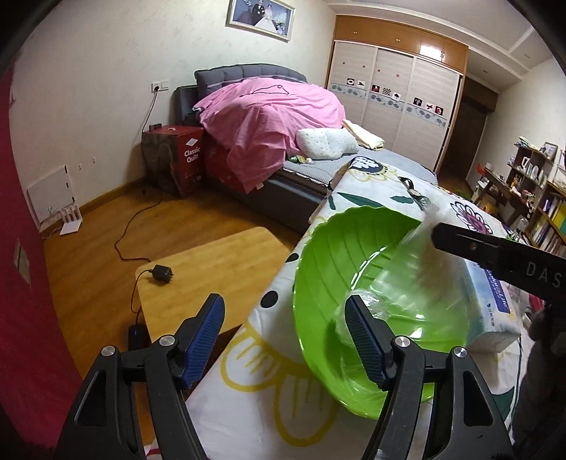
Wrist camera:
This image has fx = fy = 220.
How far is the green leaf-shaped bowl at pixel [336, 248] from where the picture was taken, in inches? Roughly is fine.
Roughly 9 inches from the viewpoint.
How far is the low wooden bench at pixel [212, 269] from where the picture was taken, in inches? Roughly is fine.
29 inches or so.
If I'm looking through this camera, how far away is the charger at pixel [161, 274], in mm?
The charger at pixel [161, 274] sits about 649 millimeters away.
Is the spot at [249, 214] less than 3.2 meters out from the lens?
Yes.
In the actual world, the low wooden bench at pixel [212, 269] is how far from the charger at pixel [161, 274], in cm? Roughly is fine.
Just about 19 centimeters.
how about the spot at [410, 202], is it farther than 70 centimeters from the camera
No.
